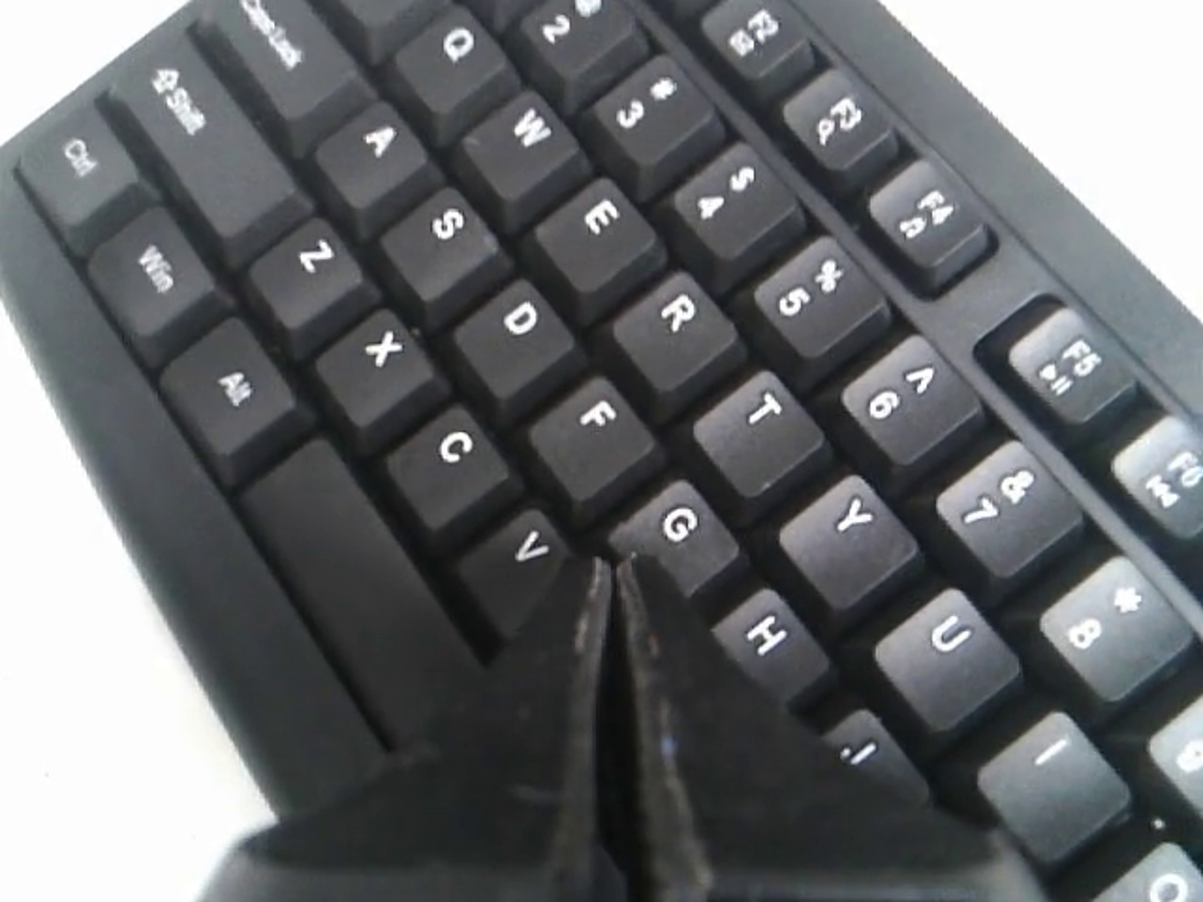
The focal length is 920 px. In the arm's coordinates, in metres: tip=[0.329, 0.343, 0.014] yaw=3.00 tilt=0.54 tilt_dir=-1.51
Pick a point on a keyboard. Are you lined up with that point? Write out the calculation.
Keyboard: at (566, 282)
Going straight down, the gripper lands at: (616, 666)
Offset right in the image ≈ -0.009 m
Offset up in the image ≈ 0.055 m
Image right, in the arm's axes = (cos(yaw), sin(yaw)) = (cos(3.00), sin(3.00)) = (-0.990, 0.141)
Image up, in the arm's axes = (-sin(yaw), cos(yaw)) = (-0.141, -0.990)
Move = offset right · image right + offset up · image up = -0.009 · (-0.990, 0.141) + 0.055 · (-0.141, -0.990) = (0.001, -0.056) m
Target = tip + move = (0.329, 0.343) + (0.001, -0.056) = (0.330, 0.287) m
Distance to move = √(0.001² + (-0.056)²) = 0.056 m
Lined up (within 0.02 m)? 0.056 ≥ 0.02, so no
